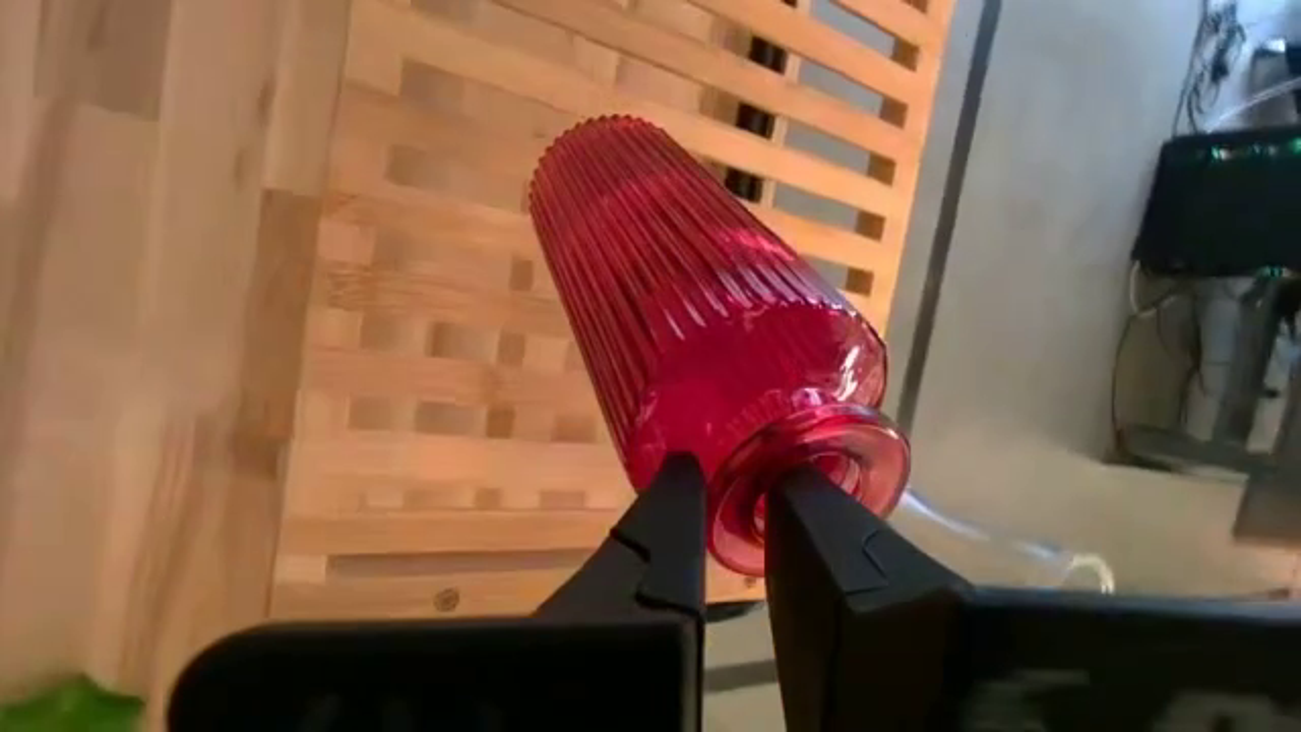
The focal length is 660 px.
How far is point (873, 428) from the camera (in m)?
0.098
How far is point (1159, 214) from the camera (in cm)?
236.5
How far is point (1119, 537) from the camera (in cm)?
271.2
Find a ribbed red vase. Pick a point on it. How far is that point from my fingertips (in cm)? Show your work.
Where the fingertips would meet: pixel (727, 479), depth ≈ 10.9 cm
Ribbed red vase: pixel (734, 354), depth ≈ 10.5 cm
Forward = object depth − fingertip depth = 10.5 − 10.9 = -0.4 cm
Right of the fingertips ≈ 0.1 cm
Down from the fingertips ≈ -2.1 cm
Distance = √(forward² + right² + down²) = √((-0.4)² + 0.1² + (-2.1)²) = 2.1 cm
